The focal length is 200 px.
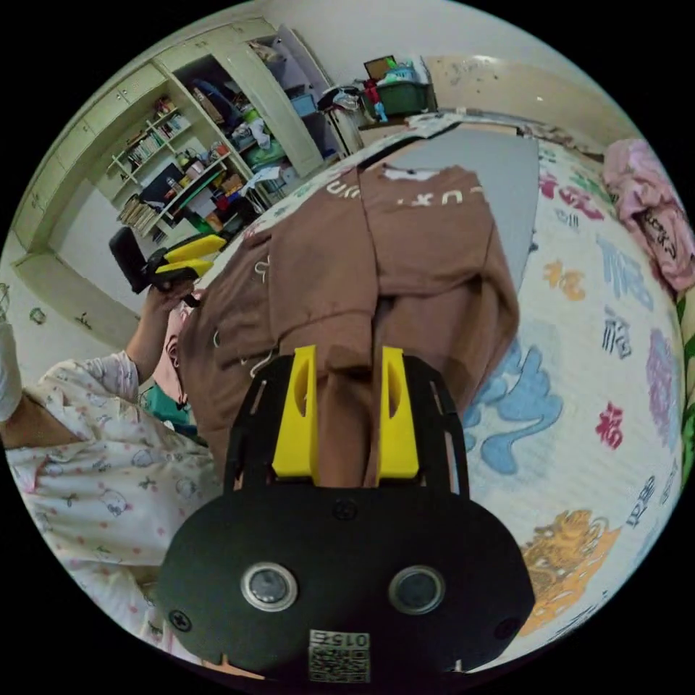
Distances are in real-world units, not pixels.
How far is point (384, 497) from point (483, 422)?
20.2 centimetres

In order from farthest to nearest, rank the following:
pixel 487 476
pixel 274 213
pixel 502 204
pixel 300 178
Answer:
pixel 300 178 → pixel 274 213 → pixel 502 204 → pixel 487 476

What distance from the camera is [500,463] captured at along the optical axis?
16.3 cm

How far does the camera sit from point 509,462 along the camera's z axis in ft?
0.521

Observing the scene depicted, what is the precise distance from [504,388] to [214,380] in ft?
1.531

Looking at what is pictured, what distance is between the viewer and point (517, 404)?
17.7cm

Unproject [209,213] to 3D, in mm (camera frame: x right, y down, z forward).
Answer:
(-1790, -1876, 1984)

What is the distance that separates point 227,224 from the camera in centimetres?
224.9

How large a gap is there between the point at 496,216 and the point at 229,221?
10.369 feet

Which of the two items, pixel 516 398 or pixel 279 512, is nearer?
pixel 279 512

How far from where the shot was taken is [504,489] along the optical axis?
5.89 inches

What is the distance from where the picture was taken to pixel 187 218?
1.745 meters

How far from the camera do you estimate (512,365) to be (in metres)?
0.194

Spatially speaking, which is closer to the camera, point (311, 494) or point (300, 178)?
point (311, 494)

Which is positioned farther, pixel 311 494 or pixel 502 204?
pixel 502 204

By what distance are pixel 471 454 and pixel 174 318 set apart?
3.716 ft

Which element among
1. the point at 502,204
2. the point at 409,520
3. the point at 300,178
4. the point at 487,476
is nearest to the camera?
the point at 409,520

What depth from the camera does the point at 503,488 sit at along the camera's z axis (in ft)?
0.493

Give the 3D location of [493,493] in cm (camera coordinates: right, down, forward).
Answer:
(15.8, 14.7, 15.3)

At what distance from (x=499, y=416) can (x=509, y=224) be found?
34.7 centimetres

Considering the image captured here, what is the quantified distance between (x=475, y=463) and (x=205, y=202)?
10.933 feet

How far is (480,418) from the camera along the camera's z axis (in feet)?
0.624

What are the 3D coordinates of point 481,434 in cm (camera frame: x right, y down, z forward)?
(14.9, 8.6, 18.4)
